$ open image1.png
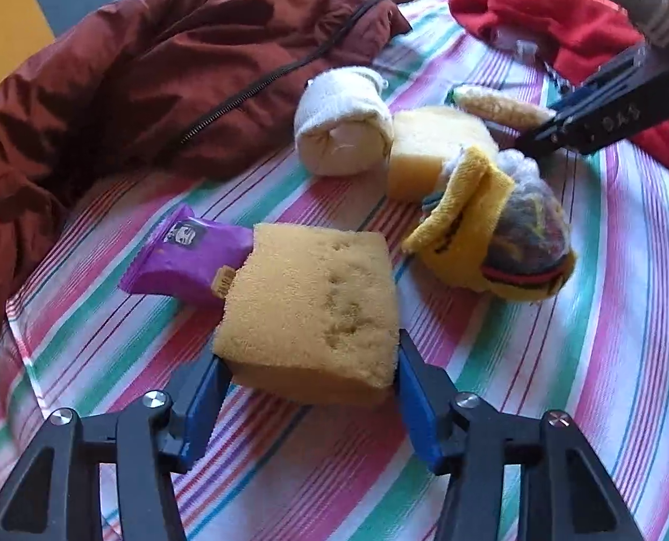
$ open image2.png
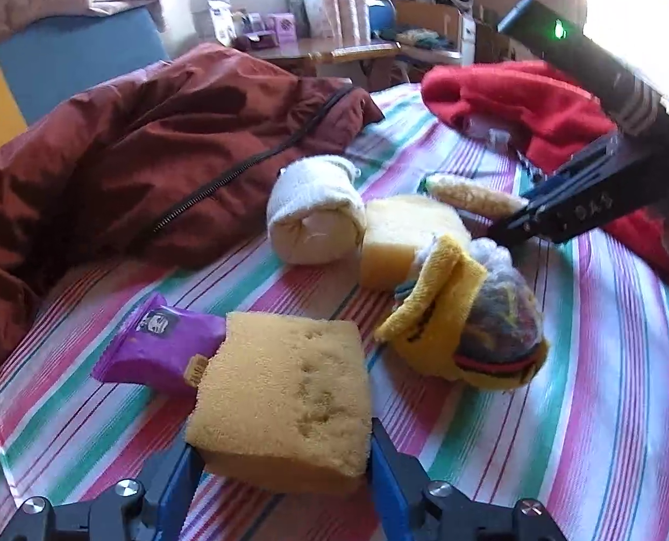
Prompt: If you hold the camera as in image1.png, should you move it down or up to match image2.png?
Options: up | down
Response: up

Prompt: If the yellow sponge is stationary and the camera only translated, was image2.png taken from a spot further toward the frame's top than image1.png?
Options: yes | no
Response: yes

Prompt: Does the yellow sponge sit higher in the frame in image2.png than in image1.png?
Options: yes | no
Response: no

